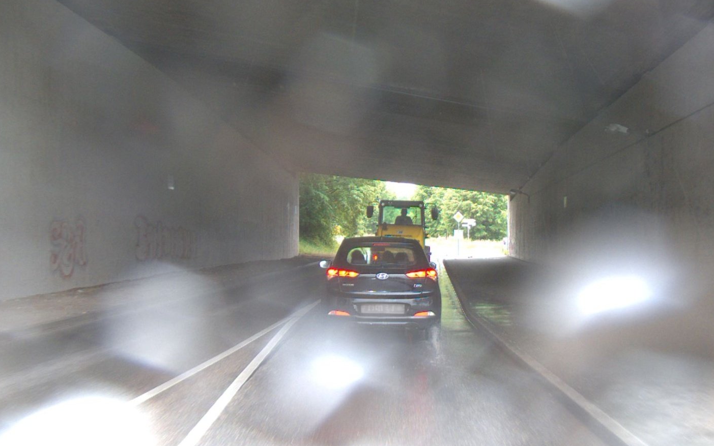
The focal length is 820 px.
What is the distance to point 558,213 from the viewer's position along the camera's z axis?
1443 inches

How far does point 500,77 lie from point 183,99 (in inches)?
411

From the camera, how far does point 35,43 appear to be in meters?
17.5

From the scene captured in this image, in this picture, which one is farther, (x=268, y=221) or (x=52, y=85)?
(x=268, y=221)

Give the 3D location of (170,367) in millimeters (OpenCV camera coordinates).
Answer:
(-2090, 1551, 9304)

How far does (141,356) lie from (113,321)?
4214 millimetres

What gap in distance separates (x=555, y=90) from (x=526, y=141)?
10.9 metres

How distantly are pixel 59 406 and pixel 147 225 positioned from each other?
17.4 meters

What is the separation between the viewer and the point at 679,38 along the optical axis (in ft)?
64.3

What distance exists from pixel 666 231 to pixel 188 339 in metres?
12.9

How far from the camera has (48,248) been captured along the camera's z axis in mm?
18008

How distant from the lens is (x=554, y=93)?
89.7ft

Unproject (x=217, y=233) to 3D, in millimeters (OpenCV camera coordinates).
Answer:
(-5381, 399, 32021)

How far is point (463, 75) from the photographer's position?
25272mm

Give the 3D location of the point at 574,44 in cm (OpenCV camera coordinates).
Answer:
(557, -437, 2092)

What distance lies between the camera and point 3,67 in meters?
16.2

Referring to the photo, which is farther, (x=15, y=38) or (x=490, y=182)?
(x=490, y=182)

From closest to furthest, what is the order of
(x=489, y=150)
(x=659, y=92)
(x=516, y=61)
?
(x=659, y=92) < (x=516, y=61) < (x=489, y=150)

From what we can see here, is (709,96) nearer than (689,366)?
No

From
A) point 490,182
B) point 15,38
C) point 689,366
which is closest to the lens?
point 689,366

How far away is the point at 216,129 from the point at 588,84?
46.4ft

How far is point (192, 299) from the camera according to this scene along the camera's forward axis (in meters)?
19.3

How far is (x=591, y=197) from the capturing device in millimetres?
29197
